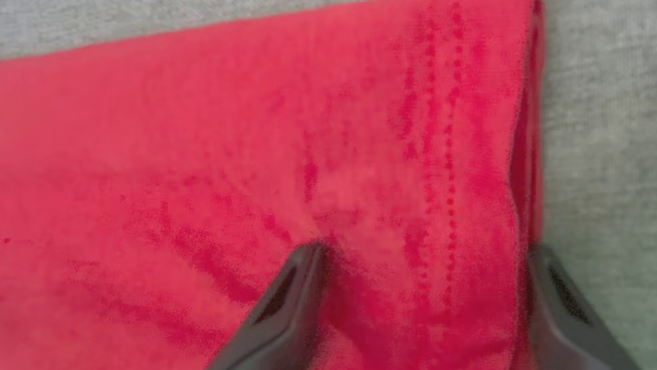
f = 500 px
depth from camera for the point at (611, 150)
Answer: about 8.1cm
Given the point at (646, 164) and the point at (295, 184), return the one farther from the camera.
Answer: the point at (295, 184)
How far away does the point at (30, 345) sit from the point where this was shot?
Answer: about 15.4cm
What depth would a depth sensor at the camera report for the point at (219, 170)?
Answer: about 12.0cm
